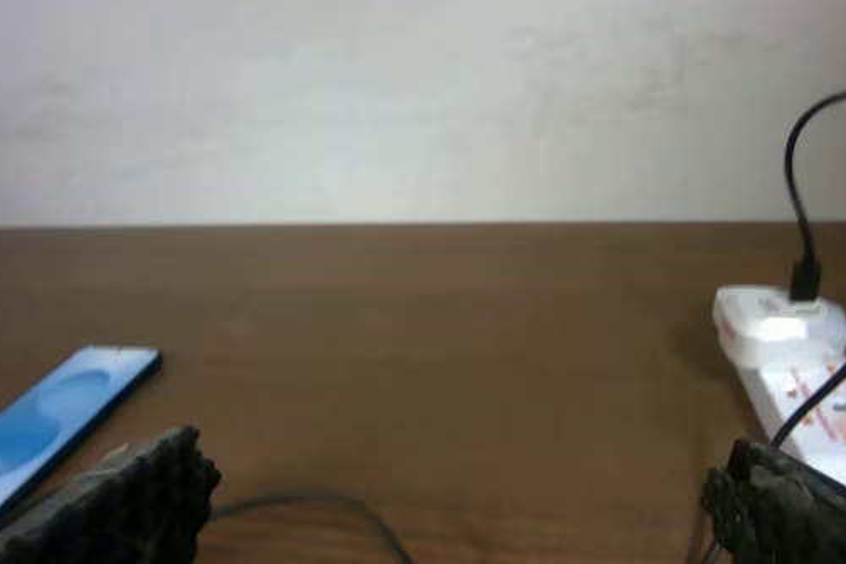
**What distance along the pointing axis separates the jaws from the white charger adapter at (784, 335)? I need it in cm.**
21.4

**How far should the hand move laterally to line up with the phone at (19, 446)? I need it in cm.**
28.6 left

**how much further forward from the fingertips to the phone at (19, 446)
I need it in cm.**
18.9

**How far does the white charger adapter at (784, 335) sit to either side of the jaws? I need it in cm.**
19.3 right

